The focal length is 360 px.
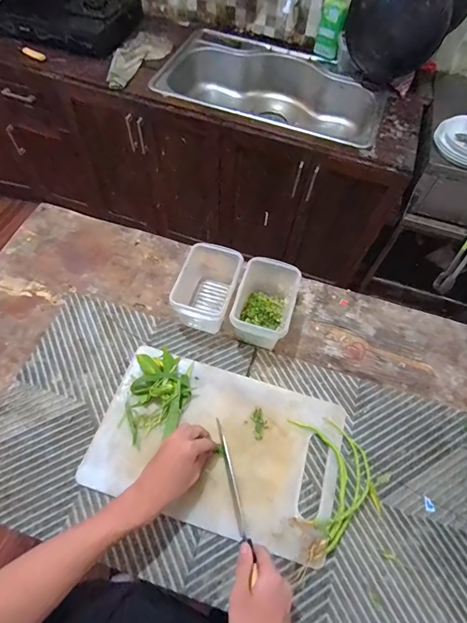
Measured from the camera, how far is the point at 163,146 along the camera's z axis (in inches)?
56.42

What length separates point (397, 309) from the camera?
0.762 meters

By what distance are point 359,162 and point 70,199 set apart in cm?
158.9

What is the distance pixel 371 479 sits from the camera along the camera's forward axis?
0.583 metres

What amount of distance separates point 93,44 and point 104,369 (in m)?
1.502

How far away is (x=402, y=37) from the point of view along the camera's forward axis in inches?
48.40

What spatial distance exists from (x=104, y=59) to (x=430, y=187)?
1.368m

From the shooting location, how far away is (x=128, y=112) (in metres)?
1.362

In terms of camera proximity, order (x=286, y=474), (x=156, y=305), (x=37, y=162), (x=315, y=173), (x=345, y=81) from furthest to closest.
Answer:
(x=37, y=162) → (x=345, y=81) → (x=315, y=173) → (x=156, y=305) → (x=286, y=474)

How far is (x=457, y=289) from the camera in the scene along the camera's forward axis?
66.57 inches

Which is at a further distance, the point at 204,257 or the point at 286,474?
the point at 204,257

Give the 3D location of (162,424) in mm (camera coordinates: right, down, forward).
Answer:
(-121, 193, 609)

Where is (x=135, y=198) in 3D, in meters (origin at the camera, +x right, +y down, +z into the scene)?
(-0.488, -0.559, 1.773)

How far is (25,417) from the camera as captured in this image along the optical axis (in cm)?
61.0

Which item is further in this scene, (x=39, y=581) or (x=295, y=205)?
(x=295, y=205)

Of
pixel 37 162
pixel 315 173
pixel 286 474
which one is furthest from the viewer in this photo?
pixel 37 162

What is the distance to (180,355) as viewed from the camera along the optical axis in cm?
67.9

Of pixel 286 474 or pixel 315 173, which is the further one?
pixel 315 173

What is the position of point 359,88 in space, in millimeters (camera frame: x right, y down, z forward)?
(495, -875, 1405)

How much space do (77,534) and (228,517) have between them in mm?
211

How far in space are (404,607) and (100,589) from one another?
0.421 m

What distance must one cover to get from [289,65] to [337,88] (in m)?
0.230

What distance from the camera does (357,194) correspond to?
1315 mm
